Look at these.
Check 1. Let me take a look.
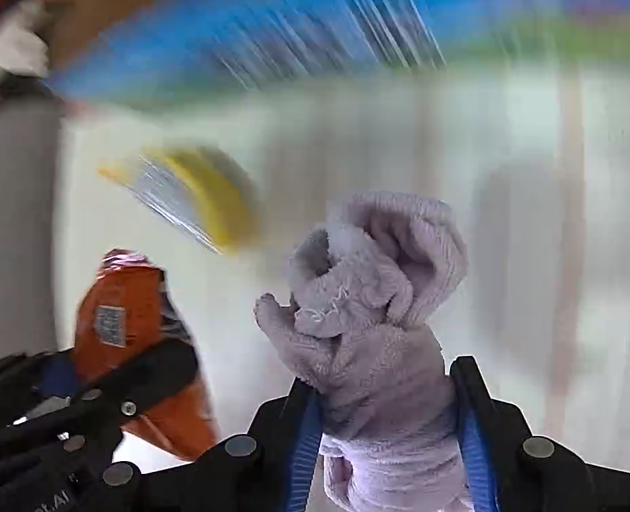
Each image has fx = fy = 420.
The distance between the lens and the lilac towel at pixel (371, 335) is 10.2 centimetres.
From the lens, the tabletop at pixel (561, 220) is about 18.4 centimetres away.
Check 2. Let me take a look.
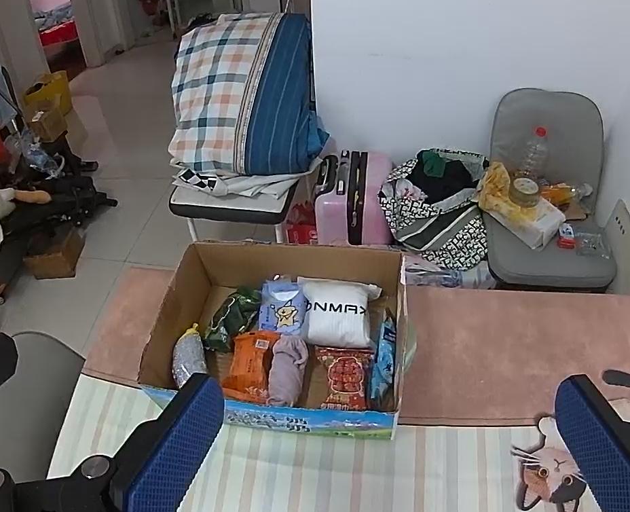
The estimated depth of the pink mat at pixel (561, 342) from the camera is 59.2 centimetres.
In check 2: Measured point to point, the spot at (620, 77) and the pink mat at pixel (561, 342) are 96.4 centimetres apart.
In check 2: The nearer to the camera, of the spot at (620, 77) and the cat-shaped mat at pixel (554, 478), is the cat-shaped mat at pixel (554, 478).
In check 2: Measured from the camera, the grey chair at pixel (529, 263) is 108.0 centimetres away.
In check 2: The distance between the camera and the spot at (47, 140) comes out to 187.5 centimetres.
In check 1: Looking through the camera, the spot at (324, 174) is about 24.9 centimetres away.
